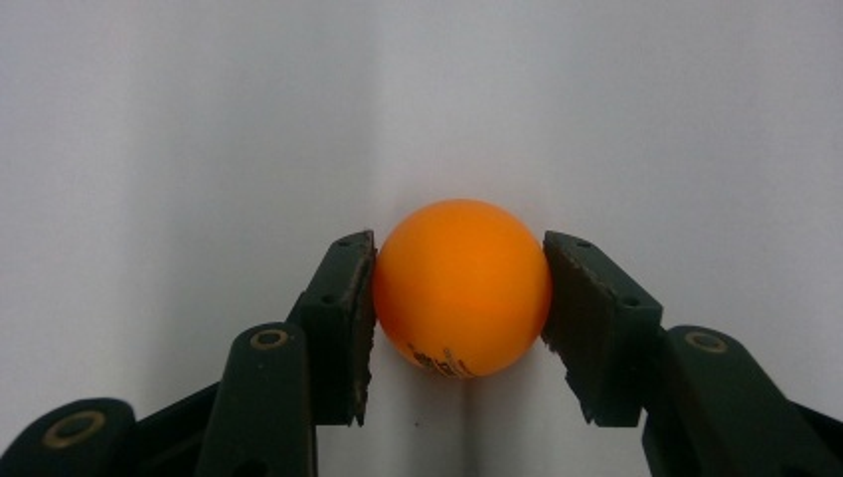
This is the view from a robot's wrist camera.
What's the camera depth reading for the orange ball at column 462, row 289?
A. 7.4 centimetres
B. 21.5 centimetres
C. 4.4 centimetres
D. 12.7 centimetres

A

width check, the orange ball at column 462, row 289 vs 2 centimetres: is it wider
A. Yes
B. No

A

